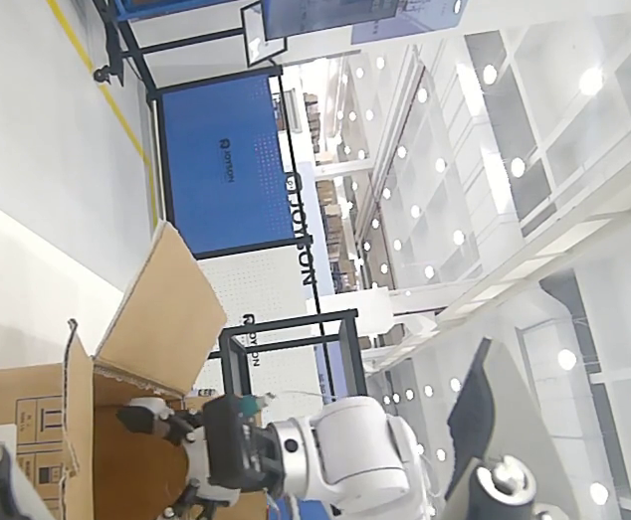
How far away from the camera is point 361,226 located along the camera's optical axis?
21.205 feet

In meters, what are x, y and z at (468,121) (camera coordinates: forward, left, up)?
(5.920, -1.722, 1.559)

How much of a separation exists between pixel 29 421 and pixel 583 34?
5794 mm

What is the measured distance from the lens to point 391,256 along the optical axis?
6.567m

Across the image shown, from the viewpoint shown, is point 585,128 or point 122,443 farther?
point 585,128

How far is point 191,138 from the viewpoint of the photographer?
12.446ft

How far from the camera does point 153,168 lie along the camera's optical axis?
3.648 meters

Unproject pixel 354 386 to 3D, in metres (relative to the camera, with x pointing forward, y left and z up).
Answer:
(1.209, -0.101, -0.320)

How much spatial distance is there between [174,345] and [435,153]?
6403 mm

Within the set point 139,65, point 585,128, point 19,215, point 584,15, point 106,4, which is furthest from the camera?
point 585,128

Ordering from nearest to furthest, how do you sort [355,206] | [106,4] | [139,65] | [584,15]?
[106,4], [139,65], [584,15], [355,206]

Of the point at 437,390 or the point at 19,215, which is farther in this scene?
the point at 437,390

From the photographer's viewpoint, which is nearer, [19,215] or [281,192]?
[19,215]

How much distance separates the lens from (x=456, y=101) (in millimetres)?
5929

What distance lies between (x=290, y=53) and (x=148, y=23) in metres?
1.046

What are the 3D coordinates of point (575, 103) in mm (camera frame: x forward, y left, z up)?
(5103, -2497, 1492)

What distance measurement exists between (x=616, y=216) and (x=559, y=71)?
1.538 meters

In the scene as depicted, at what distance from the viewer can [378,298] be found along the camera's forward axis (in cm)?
610.9

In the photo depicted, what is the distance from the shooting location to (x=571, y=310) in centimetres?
574.4

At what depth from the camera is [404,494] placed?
0.439 m

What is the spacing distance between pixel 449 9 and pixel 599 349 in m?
3.636

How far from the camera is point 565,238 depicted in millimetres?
5221

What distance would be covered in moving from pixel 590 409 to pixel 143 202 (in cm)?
508.2
